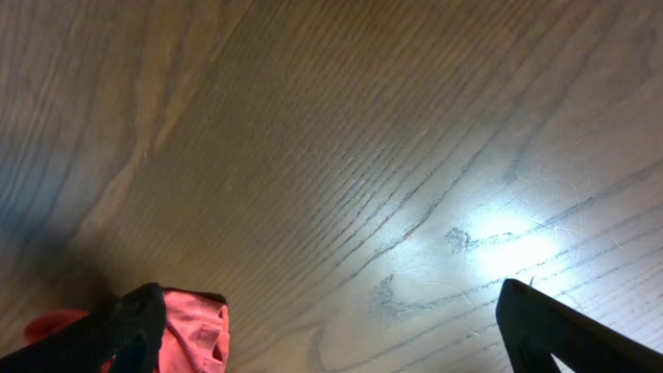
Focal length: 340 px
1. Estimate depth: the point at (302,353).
286 millimetres.
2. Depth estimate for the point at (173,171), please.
238 millimetres.
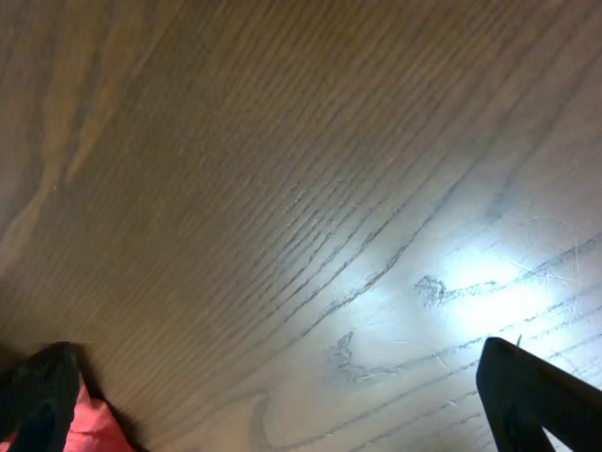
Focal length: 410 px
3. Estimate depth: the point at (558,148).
187 millimetres.
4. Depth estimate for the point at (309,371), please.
256 millimetres.
